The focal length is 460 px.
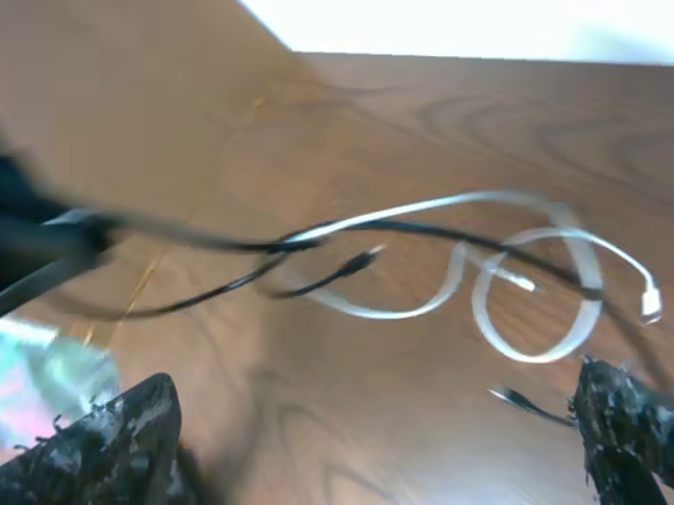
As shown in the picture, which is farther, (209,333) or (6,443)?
(6,443)

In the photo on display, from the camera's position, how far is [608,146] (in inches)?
18.14

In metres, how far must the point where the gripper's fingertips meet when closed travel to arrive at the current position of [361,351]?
0.487

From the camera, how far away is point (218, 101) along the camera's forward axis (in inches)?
40.53

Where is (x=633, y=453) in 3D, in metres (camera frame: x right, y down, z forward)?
(0.055, 0.037, 0.080)

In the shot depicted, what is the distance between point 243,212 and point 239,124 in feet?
0.901

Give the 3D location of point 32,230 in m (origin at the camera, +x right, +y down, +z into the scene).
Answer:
(-0.113, -0.008, 0.176)

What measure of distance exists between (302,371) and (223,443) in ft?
0.563

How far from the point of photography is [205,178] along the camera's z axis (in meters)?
1.078

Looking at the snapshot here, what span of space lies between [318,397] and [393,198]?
28.9 cm

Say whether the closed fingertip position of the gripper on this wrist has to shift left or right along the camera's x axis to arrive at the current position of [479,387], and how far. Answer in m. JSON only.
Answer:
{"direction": "right", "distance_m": 0.138}

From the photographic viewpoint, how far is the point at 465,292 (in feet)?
1.660

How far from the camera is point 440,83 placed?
67.7cm

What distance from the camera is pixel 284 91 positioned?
3.309 feet

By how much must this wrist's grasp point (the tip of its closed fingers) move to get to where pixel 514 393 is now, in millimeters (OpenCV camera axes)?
(164, 101, 330)

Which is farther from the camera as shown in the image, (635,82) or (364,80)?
(364,80)

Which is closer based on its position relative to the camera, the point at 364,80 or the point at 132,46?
the point at 364,80

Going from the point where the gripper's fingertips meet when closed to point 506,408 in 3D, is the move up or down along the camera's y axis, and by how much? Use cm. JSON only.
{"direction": "down", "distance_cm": 11.5}

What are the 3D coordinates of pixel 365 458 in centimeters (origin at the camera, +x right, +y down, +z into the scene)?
(3.3, 22.9, 50.7)

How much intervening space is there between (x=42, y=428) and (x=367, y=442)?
92.2 centimetres

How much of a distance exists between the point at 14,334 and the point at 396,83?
918 millimetres

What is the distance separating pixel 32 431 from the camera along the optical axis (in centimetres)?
106.8

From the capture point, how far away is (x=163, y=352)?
2.928 feet

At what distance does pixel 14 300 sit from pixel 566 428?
406 mm

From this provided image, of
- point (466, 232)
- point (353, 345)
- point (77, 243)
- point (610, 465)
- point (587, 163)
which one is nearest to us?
point (610, 465)

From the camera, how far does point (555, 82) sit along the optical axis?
538 millimetres

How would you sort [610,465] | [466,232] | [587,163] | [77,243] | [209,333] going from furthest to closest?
[209,333]
[466,232]
[587,163]
[77,243]
[610,465]
